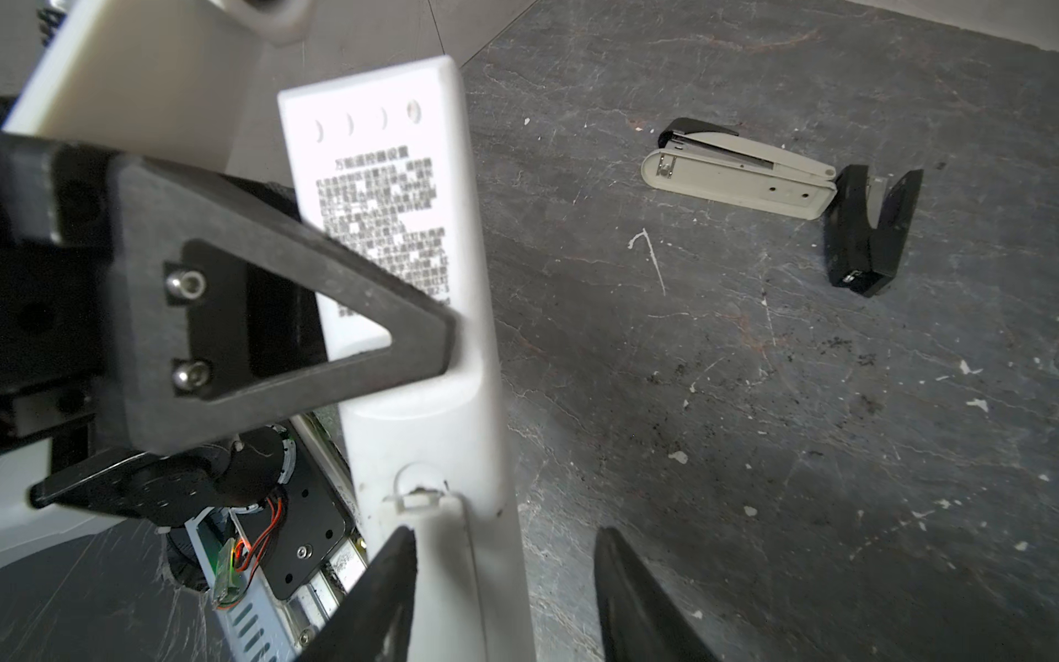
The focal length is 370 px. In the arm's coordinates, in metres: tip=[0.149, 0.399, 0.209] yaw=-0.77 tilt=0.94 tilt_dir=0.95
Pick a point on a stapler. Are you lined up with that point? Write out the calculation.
Stapler: pixel (707, 164)
Going straight down, the gripper lands at: (509, 542)
Error right in the image ≈ 0.158 m
Error up in the image ≈ 0.281 m
Image right, in the arm's axes = (cos(yaw), sin(yaw)) = (cos(-0.77), sin(-0.77)) = (0.718, -0.696)
Image up, in the arm's axes = (-sin(yaw), cos(yaw)) = (0.696, 0.718)
Move = error right × image right + error up × image up = 0.158 × (0.718, -0.696) + 0.281 × (0.696, 0.718) = (0.309, 0.092) m
Target = tip + move = (0.149, 0.399) + (0.309, 0.092) = (0.458, 0.491) m
Distance to move = √(0.309² + 0.092²) = 0.322 m
Lined up (within 0.02 m)? 0.322 ≥ 0.02, so no
